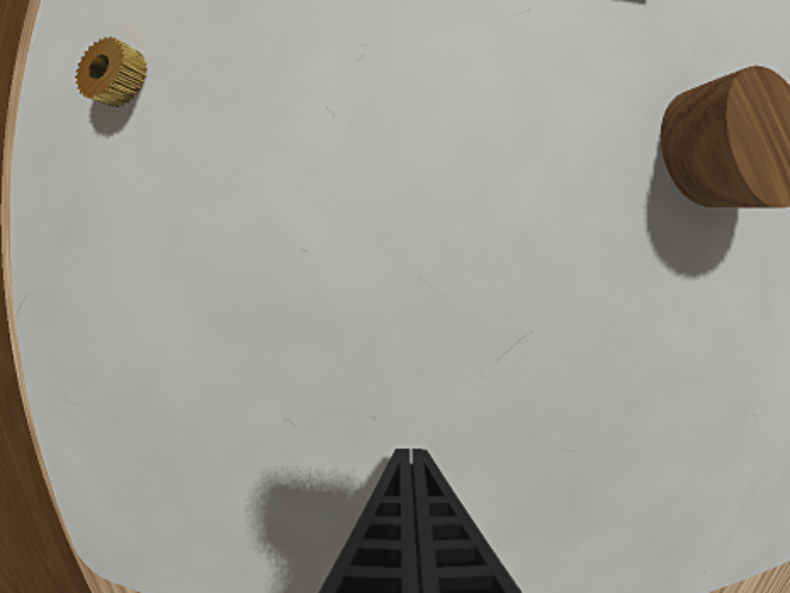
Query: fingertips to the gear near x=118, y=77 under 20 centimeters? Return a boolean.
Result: true
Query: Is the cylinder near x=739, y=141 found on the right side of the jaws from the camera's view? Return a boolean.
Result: true
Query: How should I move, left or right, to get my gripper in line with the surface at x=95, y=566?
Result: Pretty sure it's left.
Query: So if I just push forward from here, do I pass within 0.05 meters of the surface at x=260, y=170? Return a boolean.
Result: false
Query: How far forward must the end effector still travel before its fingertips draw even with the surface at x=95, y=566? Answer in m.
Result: 0.020 meters.
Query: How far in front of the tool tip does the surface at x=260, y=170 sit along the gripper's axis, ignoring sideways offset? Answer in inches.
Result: The surface at x=260, y=170: 0.7 inches.
